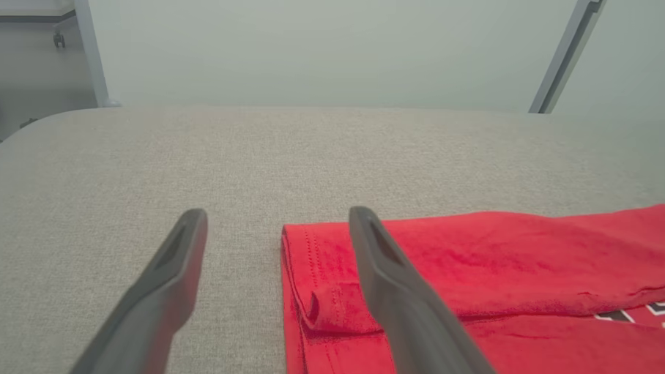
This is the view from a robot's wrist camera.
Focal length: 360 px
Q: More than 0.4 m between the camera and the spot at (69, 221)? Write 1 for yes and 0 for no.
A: 0
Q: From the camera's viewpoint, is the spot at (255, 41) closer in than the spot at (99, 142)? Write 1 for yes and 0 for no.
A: 0
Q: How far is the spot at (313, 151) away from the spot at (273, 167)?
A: About 0.052 m.
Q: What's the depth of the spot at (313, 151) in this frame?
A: The spot at (313, 151) sits about 0.369 m away.
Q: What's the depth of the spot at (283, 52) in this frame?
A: The depth is 0.689 m.
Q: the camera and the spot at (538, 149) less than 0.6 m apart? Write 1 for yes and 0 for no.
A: 1
